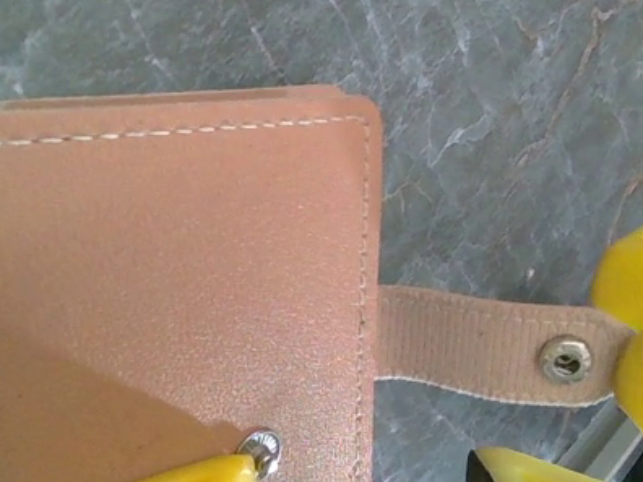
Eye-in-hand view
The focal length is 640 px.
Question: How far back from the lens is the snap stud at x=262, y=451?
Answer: It's about 9.1 centimeters away.

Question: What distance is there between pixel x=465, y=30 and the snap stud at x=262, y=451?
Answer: Somewhere around 10.7 centimeters.

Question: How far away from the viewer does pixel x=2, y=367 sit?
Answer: The depth is 7.1 centimeters.

